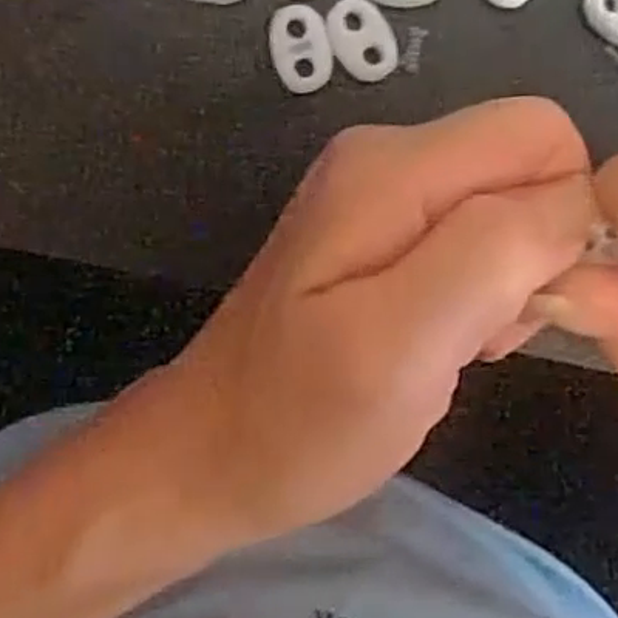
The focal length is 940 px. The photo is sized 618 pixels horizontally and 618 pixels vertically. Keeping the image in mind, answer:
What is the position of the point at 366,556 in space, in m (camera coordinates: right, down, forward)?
(0.020, 0.085, 0.338)

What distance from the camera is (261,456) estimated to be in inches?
7.33

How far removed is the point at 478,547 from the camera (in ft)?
1.27

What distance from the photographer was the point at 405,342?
0.549 feet

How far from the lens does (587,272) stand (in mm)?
181

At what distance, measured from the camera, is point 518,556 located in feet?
1.36

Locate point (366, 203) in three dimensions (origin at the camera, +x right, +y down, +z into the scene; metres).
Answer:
(0.011, -0.020, 0.176)

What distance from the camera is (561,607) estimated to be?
1.358 ft

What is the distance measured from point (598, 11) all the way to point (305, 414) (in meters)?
0.14

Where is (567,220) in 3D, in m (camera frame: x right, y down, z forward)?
(0.051, -0.017, 0.181)

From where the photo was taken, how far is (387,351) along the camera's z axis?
0.17 metres

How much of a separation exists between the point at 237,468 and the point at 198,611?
0.426 ft

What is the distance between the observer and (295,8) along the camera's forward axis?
0.773 feet

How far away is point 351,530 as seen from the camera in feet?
1.14
